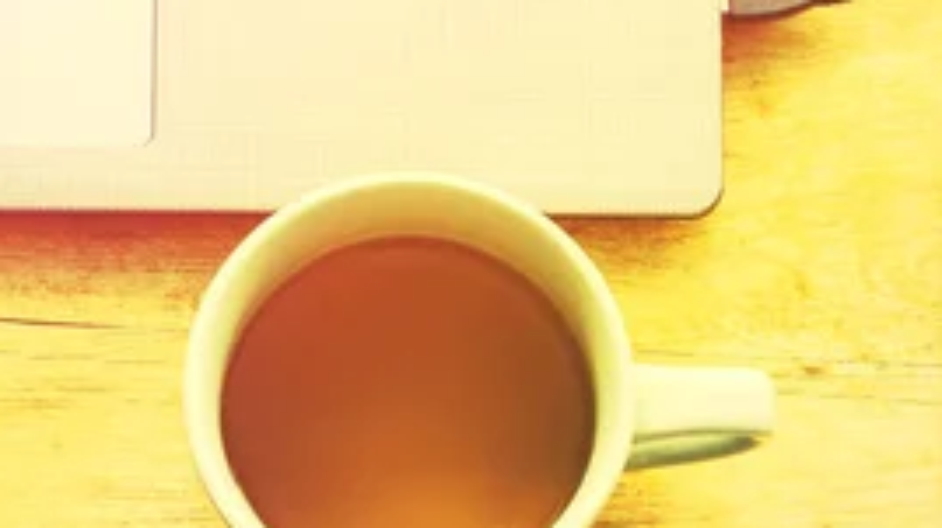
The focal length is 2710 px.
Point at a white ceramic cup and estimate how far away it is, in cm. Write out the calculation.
Pixel: (583, 302)
Endpoints: (190, 344), (772, 428)
Span in pixels = sqrt((772 - 190)^2 + (428 - 344)^2) = 588 px
True span ≈ 13.3 cm
Distance from the camera = focal length * true span / span in pixels = 2710 * 13.3 / 588 = 61.3 cm
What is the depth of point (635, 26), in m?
0.691
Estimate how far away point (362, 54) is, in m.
0.689
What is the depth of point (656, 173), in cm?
69.0
